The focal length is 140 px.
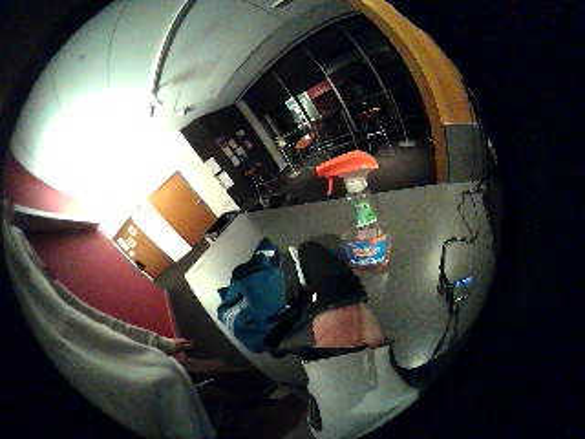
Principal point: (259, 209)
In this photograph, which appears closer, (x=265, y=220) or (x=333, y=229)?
(x=333, y=229)

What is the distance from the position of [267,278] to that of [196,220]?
3808 millimetres

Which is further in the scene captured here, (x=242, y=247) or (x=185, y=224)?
(x=185, y=224)

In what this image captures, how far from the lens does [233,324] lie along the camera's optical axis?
1.076ft

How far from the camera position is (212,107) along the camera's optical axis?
343.5cm

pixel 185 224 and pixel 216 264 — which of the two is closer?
pixel 216 264

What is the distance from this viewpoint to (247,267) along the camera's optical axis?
1.653 ft

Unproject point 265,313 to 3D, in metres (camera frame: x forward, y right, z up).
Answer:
(0.322, 0.017, -0.276)

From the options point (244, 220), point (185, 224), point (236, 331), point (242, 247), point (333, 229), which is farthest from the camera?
point (185, 224)

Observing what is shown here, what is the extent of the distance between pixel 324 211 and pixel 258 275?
363 mm

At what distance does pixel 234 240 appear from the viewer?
838 mm

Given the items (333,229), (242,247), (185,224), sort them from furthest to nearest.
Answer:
(185,224)
(242,247)
(333,229)

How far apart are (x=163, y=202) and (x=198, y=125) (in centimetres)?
242.7

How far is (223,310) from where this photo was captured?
0.402m

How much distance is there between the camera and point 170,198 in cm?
345.1

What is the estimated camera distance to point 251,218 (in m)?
0.963

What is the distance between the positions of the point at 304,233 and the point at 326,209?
142mm

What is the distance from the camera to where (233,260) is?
0.669 meters

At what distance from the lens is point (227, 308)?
40.5cm

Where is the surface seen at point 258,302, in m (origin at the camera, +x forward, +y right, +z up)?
(0.358, -0.002, -0.264)

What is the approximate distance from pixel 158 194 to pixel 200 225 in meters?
1.459

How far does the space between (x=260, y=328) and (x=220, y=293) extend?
252 millimetres

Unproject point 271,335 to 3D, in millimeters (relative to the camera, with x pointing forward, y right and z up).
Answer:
(268, 29, -304)
